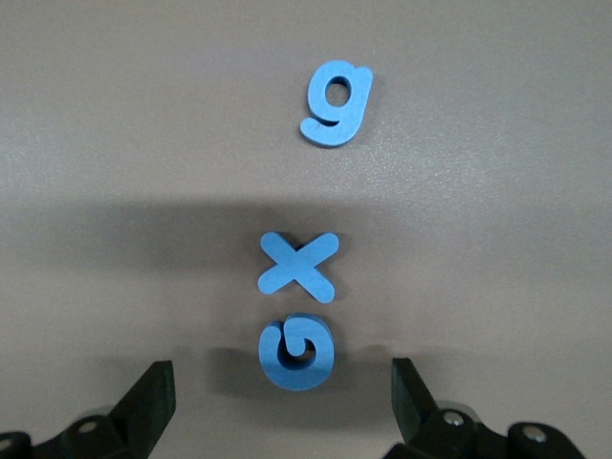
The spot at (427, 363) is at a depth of 16 cm.
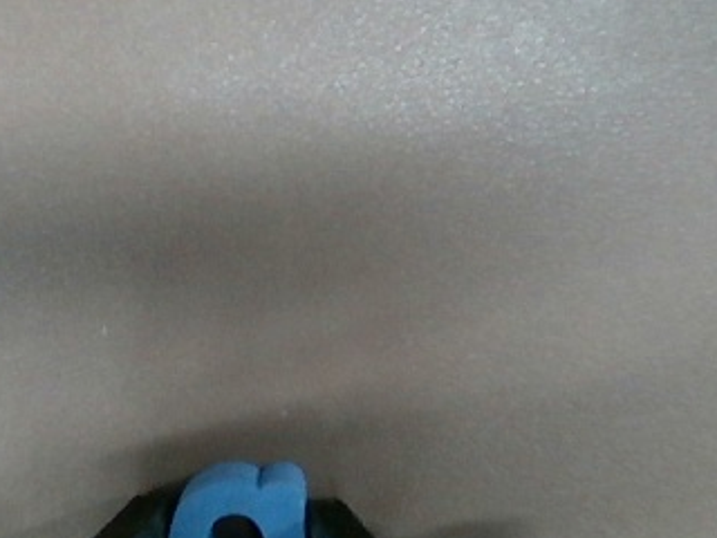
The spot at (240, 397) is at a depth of 15 cm.
